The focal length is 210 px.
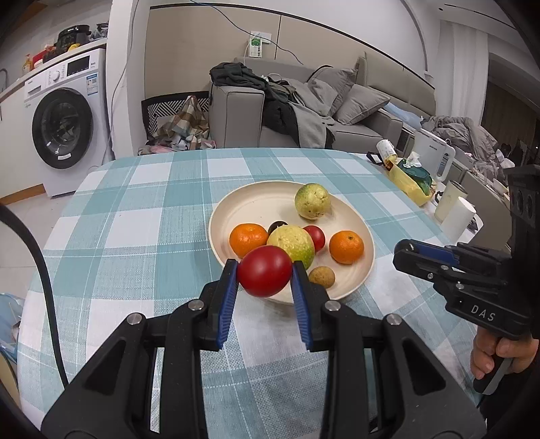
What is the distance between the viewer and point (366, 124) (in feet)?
5.543

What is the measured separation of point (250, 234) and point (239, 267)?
112 millimetres

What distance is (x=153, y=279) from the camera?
210 mm

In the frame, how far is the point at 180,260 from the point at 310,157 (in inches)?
16.71

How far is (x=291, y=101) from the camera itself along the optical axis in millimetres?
1289

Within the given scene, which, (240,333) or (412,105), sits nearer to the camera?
(240,333)

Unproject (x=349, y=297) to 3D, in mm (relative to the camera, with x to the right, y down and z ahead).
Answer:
(102, 103, 219)

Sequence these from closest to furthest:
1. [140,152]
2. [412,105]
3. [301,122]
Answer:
[301,122] < [140,152] < [412,105]

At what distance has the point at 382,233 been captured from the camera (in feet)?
1.041

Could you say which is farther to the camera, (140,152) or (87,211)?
(140,152)

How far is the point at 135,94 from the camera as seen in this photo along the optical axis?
1.196m

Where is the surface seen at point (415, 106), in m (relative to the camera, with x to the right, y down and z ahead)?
(2.323, -1.611, 2.239)

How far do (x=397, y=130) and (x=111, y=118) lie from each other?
7.433ft

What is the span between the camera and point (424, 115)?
7.455 feet

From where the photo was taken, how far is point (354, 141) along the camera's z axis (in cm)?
142.3

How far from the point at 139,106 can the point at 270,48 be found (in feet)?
4.508

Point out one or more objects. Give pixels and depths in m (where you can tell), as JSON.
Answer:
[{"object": "red tomato", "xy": [265, 275], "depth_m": 0.116}, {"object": "tipped bottle", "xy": [386, 148], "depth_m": 0.766}, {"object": "cream plate", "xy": [256, 199], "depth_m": 0.338}, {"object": "washing machine", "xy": [64, 121]}]

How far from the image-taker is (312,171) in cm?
45.9
